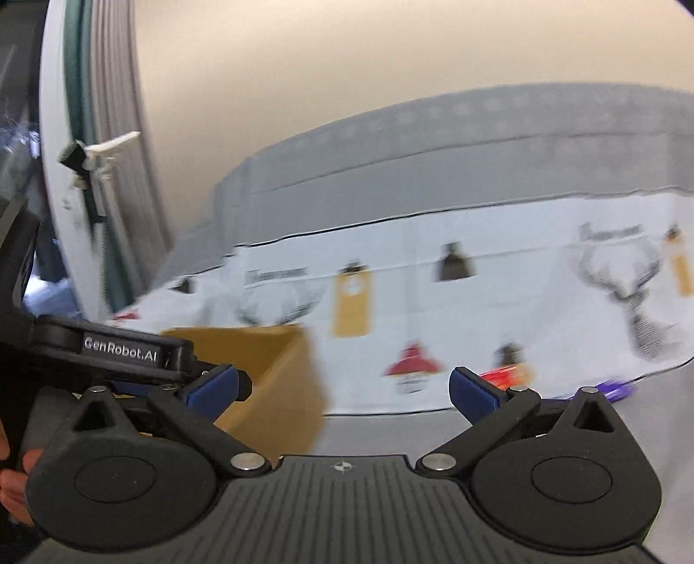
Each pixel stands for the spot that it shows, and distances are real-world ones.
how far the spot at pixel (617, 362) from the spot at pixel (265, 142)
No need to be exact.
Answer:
approx 94 cm
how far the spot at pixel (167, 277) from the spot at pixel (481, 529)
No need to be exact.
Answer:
approx 86 cm
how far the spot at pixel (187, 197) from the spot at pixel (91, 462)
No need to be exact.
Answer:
approx 113 cm
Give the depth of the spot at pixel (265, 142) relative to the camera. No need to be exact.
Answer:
Around 83 cm.
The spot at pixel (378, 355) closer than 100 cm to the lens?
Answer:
yes
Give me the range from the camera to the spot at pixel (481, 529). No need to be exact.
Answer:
Its depth is about 4 cm.
